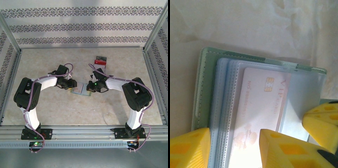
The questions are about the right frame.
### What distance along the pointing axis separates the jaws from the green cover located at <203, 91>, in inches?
0.4in.

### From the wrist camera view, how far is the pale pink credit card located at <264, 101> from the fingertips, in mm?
37mm.

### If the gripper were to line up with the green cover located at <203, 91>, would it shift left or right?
Left.

